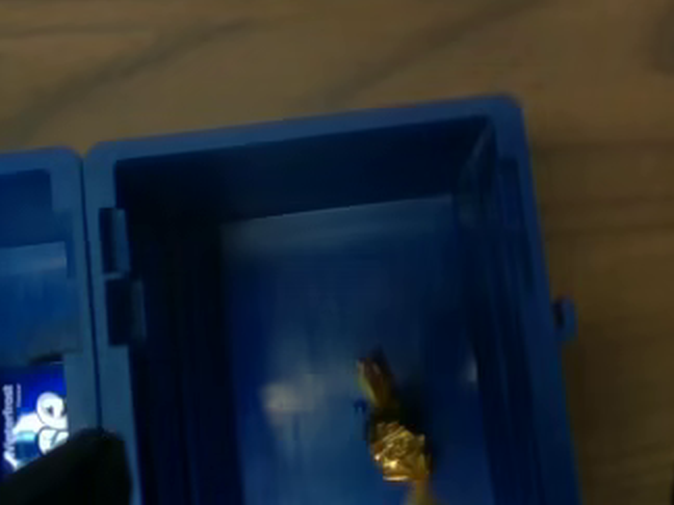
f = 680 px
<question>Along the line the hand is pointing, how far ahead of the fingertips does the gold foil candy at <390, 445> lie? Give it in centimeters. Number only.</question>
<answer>7.9</answer>
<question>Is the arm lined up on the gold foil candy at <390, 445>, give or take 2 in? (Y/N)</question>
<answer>N</answer>
